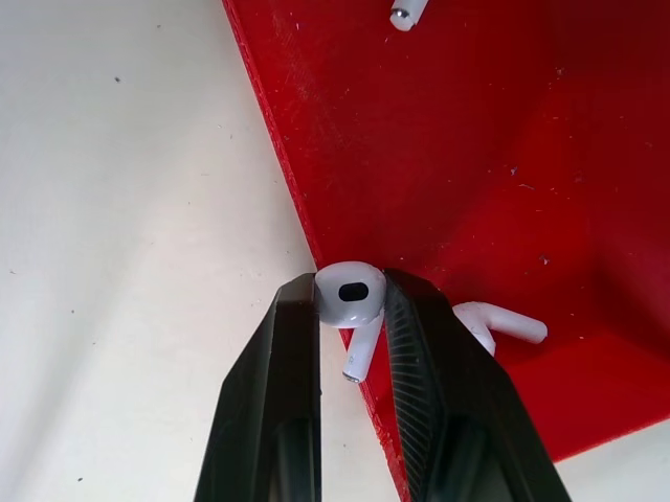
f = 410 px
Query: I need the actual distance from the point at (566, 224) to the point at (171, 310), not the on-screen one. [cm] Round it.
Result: Around 11 centimetres, point to point.
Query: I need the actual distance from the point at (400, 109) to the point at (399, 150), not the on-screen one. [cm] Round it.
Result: Around 1 centimetre, point to point.
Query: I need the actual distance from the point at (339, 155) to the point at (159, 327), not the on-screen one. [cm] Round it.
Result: Around 6 centimetres, point to point.
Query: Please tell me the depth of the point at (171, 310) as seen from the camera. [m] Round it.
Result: Maybe 0.11 metres.
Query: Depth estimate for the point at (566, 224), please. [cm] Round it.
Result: 11 centimetres or so.
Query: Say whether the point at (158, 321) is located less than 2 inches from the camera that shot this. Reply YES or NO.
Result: NO.
